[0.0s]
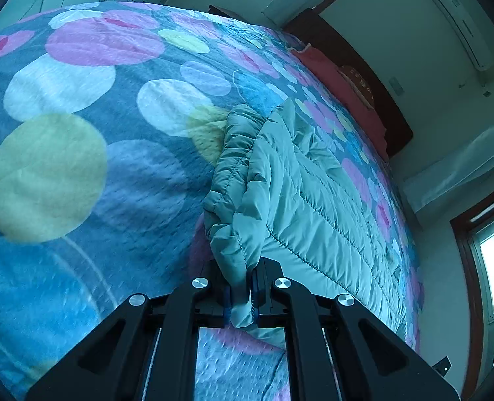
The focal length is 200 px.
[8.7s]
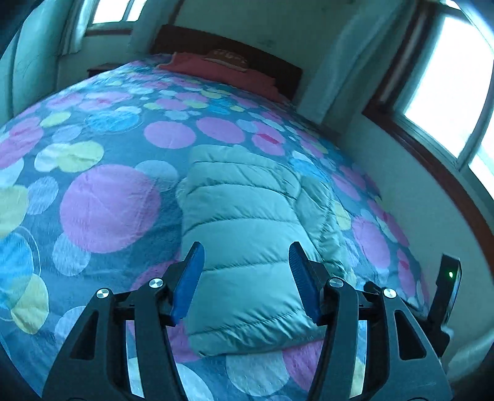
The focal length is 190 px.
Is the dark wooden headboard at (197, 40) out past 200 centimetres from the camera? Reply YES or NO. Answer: NO
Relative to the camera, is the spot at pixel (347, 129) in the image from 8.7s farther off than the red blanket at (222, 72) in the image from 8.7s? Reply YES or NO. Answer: NO
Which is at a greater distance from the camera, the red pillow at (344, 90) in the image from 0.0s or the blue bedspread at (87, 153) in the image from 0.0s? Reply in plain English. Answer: It would be the red pillow.
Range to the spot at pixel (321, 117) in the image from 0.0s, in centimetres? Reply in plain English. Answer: I'd estimate 53.7 centimetres.
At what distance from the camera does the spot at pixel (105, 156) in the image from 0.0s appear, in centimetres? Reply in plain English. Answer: Maybe 12.0 centimetres.
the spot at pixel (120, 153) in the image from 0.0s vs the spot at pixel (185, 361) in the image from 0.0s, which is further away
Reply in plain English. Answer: Probably the spot at pixel (120, 153) in the image from 0.0s.
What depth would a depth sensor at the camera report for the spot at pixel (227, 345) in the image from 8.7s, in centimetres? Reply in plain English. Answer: Its depth is about 12.1 centimetres.
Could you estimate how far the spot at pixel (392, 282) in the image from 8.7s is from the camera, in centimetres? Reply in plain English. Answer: 34.6 centimetres, roughly.
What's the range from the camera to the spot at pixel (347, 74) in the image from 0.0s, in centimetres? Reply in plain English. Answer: About 104.6 centimetres from the camera.
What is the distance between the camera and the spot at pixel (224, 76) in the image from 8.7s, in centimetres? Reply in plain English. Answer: Around 117.9 centimetres.
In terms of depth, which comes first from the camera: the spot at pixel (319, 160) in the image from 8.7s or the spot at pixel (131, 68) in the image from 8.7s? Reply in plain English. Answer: That's the spot at pixel (319, 160) in the image from 8.7s.
